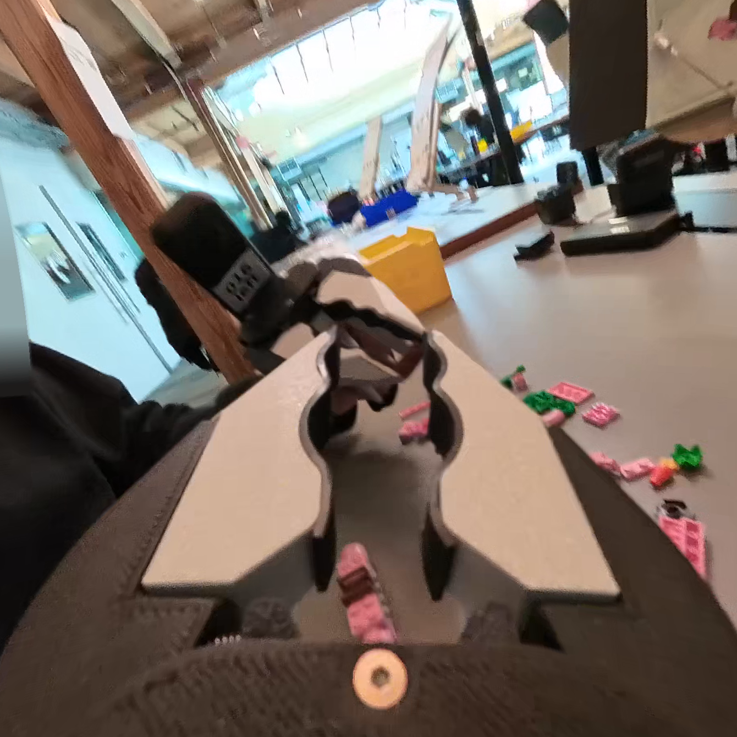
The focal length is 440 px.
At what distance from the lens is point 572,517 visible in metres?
0.072

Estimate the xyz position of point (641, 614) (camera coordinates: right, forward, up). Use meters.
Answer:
(0.037, 0.059, -0.034)

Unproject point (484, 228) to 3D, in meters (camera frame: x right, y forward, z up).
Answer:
(0.245, 0.923, 0.290)

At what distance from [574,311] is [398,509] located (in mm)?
282

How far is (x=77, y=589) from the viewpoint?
0.064 meters

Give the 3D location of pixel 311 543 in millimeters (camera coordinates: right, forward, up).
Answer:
(-9, 70, -28)

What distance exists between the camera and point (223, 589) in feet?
0.207

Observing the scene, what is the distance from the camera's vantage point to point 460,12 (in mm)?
1505

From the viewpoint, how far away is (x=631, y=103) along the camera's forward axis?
351 mm

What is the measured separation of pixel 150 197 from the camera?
185.5 cm

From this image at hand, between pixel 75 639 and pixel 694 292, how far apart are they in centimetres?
45.8

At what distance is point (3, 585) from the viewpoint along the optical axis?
0.259 metres

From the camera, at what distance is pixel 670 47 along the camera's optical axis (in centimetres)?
31.5

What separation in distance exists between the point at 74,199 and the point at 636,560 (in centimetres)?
612.8

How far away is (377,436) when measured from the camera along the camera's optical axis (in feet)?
1.310

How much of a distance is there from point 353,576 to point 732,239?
47.7 cm
